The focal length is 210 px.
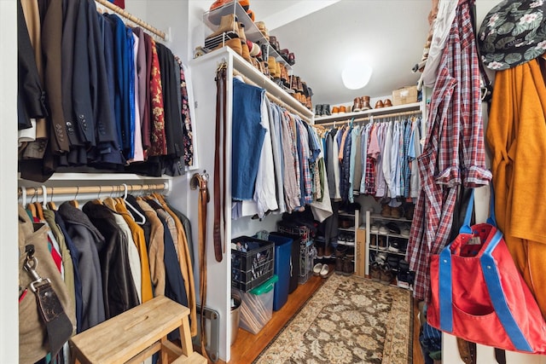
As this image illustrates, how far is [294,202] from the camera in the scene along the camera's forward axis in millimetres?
1392

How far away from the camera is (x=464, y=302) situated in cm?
67

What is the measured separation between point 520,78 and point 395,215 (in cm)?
196

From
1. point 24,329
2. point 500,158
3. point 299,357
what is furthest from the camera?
point 299,357

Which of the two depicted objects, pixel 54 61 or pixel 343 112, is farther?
pixel 343 112

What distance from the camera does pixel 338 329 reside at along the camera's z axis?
5.15ft

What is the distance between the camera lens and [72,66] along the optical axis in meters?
0.79

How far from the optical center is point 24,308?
0.60 metres

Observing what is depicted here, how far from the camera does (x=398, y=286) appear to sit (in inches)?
87.2

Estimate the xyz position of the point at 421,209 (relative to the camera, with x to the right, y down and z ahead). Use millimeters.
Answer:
(644, 118, 927)

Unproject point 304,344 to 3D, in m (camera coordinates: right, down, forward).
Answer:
(0.21, 1.08, 1.42)

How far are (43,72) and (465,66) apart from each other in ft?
4.83

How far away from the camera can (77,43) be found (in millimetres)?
806

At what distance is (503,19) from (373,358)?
5.71ft

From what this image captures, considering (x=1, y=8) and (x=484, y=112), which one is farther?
(x=484, y=112)

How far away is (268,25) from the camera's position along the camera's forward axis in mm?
1970

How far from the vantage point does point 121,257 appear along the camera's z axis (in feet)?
3.02

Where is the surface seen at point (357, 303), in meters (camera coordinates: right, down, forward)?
(0.75, 1.08, 1.92)

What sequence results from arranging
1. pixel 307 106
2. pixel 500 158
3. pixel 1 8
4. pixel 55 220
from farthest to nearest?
pixel 307 106
pixel 55 220
pixel 500 158
pixel 1 8

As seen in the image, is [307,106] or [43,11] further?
[307,106]

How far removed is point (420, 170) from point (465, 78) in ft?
1.19

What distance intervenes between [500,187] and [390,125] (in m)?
1.67

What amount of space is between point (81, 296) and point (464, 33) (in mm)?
1756
